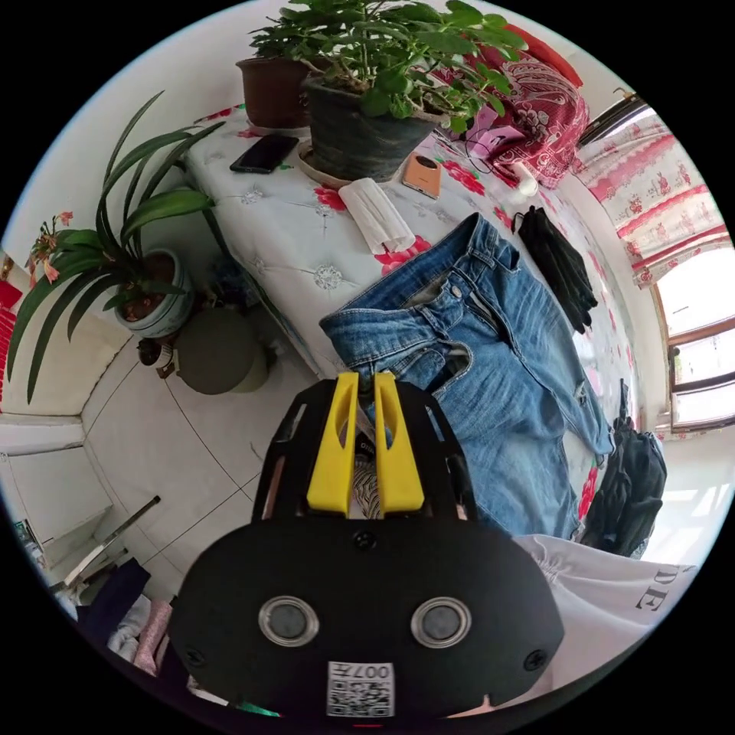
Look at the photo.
distance camera the surface at (445,213)
Round it. Spell it out. Forty centimetres
distance camera the surface at (517,227)
Round it. Spell it out. Fifty centimetres
distance camera the surface at (259,390)
Round it. Spell it out. One hundred eleven centimetres
